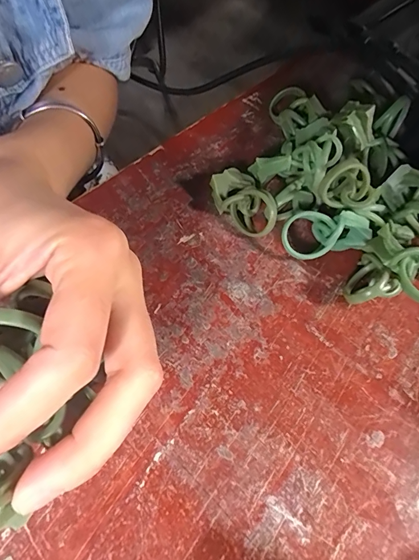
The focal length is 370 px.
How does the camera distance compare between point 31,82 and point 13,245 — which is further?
point 31,82

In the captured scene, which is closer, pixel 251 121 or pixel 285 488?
pixel 285 488

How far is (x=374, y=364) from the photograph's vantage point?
17.3 centimetres

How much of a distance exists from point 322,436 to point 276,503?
0.107ft

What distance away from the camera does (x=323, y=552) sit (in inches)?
5.36

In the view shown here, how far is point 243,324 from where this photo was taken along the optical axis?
17.8 centimetres

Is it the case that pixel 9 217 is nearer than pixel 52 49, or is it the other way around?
pixel 9 217

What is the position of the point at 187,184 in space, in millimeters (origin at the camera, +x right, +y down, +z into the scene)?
(-13, -56, 218)

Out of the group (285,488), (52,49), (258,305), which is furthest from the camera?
(52,49)

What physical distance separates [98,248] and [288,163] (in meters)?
0.129

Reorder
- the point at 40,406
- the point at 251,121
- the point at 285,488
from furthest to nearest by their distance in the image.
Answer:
the point at 251,121
the point at 285,488
the point at 40,406

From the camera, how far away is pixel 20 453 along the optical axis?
11.3 centimetres

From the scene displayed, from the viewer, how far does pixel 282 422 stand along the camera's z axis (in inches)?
6.22

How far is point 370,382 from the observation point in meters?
0.169

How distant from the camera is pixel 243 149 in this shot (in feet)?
0.779

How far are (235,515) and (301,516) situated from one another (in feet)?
0.084

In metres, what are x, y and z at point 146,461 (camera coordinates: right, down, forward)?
(-0.025, 0.072, 0.147)

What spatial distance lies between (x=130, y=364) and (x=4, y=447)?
39 millimetres

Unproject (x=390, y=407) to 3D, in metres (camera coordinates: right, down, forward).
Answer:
(0.080, 0.057, 0.164)

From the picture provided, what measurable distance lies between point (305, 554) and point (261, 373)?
67 mm

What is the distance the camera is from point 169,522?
0.451 feet

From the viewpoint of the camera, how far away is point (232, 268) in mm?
193

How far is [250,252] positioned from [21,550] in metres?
0.156
